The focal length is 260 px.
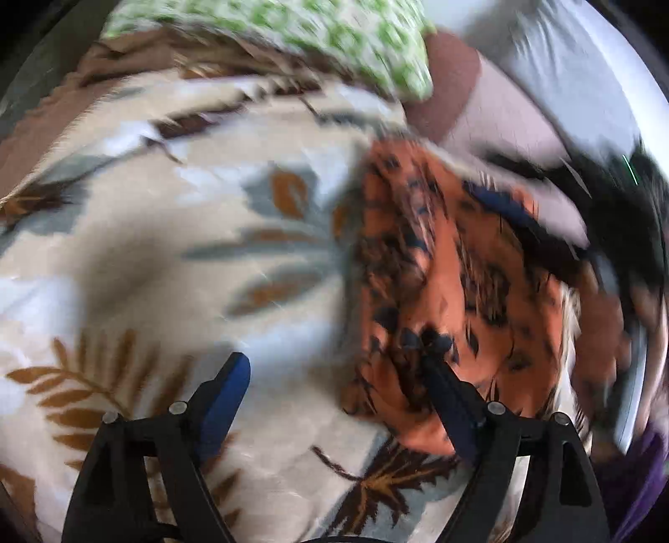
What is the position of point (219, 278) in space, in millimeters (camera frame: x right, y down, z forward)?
(-66, -5, 138)

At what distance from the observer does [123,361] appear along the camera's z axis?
3.86 inches

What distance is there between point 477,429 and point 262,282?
0.13 m

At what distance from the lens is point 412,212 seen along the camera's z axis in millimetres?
155

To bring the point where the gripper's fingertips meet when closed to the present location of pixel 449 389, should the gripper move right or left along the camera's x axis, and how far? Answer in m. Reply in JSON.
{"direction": "right", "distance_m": 0.043}

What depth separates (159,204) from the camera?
0.445 ft

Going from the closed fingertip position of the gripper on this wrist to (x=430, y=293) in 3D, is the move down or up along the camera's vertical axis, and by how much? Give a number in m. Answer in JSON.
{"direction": "up", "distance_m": 0.032}

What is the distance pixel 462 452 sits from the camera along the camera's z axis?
6.4cm

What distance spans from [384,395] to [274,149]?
0.20 m

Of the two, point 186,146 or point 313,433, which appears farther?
point 186,146

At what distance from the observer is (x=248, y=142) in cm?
18.2

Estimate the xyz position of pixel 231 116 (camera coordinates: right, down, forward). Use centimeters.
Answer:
(-9.0, -15.0, 17.5)

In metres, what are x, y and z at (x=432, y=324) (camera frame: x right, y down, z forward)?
(0.050, 0.019, 0.123)

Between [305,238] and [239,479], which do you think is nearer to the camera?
[239,479]

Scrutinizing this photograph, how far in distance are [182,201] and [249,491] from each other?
7.08 inches

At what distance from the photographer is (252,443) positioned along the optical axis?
0.11m

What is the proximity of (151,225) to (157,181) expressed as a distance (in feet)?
0.13

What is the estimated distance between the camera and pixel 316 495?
0.11 m

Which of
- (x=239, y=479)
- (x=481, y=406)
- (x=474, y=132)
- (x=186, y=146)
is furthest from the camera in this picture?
(x=474, y=132)

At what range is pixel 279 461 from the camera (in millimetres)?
111

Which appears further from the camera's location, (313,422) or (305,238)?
(305,238)

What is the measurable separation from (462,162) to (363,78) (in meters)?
0.23

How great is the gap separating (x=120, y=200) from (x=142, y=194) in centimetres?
1.8

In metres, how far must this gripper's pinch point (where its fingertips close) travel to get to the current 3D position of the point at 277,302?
0.04

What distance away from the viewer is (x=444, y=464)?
14.9 centimetres

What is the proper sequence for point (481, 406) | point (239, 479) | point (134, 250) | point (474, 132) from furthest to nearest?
1. point (474, 132)
2. point (134, 250)
3. point (239, 479)
4. point (481, 406)

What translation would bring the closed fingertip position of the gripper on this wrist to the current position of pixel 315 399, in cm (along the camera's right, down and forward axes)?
(-1.0, 2.8, 0.4)
